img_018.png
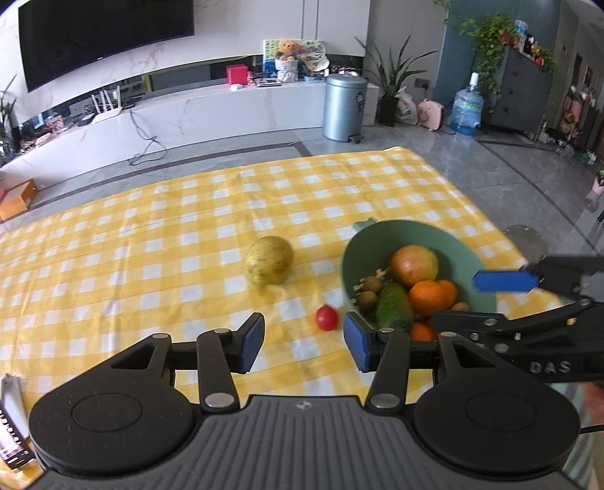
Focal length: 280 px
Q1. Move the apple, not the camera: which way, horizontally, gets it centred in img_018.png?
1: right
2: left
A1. 2

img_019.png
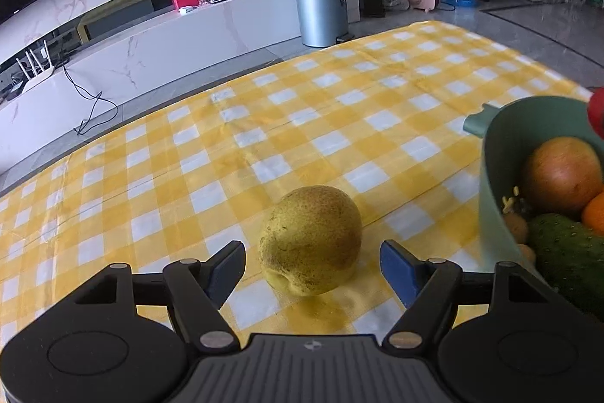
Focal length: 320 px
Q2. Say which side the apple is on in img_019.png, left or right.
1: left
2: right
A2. 2

